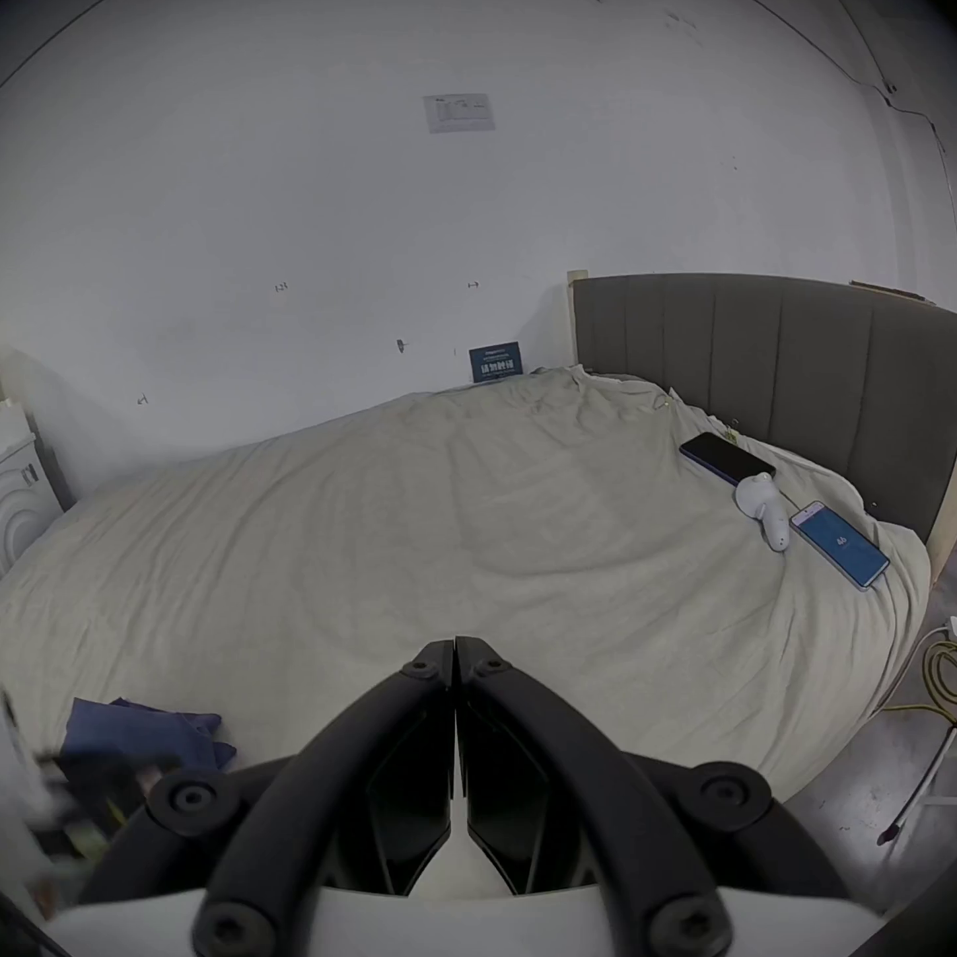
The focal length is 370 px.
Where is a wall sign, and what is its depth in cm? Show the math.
Location: (493, 360)
Endpoints: (471, 366), (520, 357)
Apparent size = √((520 − 471)² + (366 − 357)²) = 50 px
Physical size ≈ 17.6 cm
Depth = focal length × physical size ÷ apparent size = 370 × 17.6 ÷ 50 = 130.2 cm
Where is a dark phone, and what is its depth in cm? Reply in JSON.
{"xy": [718, 456], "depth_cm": 52.3}
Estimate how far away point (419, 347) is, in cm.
118.2
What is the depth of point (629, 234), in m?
1.120
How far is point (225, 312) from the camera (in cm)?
99.1
